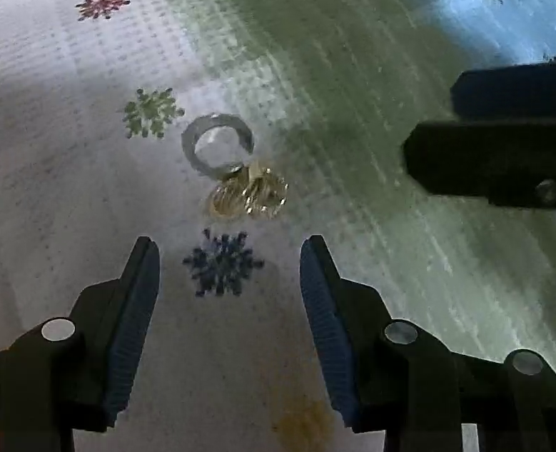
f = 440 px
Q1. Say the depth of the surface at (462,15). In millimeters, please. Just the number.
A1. 184

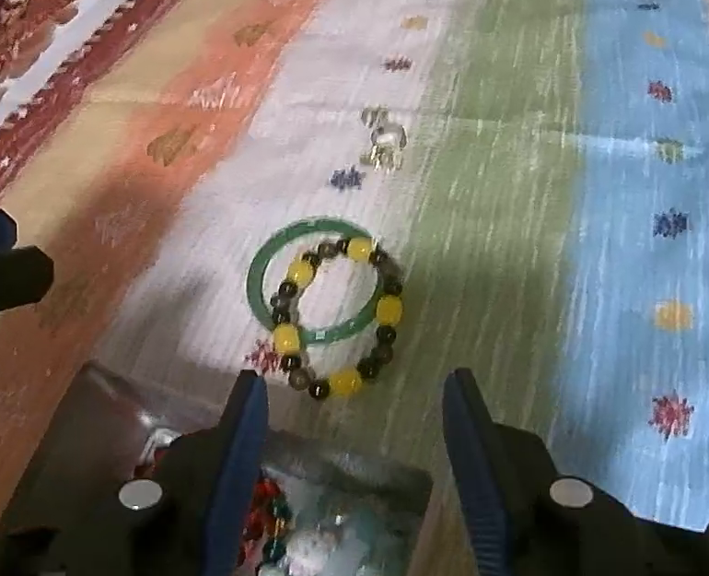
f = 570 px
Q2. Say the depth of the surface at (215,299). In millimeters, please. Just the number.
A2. 297

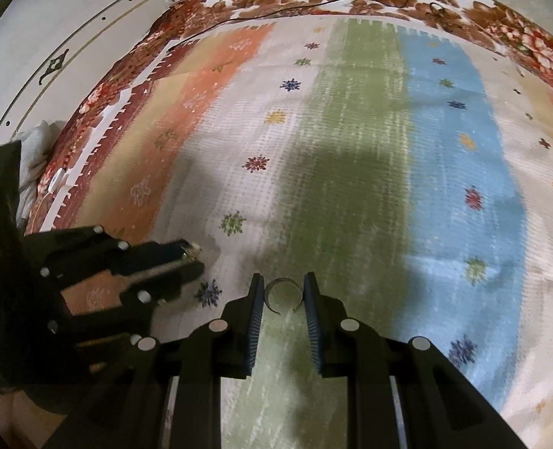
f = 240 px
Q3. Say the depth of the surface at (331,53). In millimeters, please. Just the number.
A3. 252

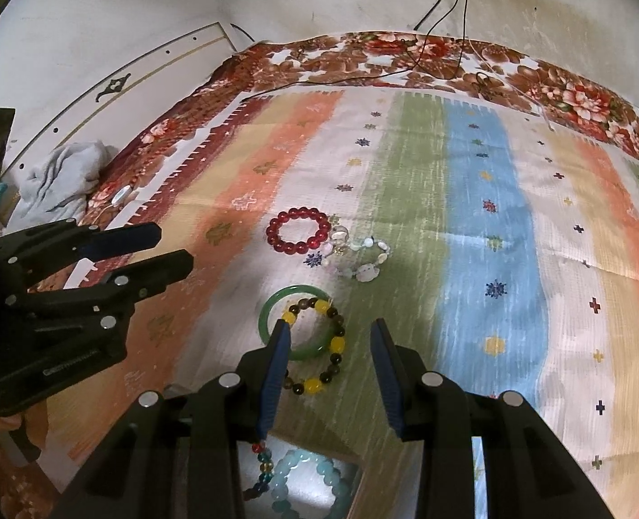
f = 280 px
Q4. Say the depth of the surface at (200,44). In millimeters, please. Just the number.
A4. 779

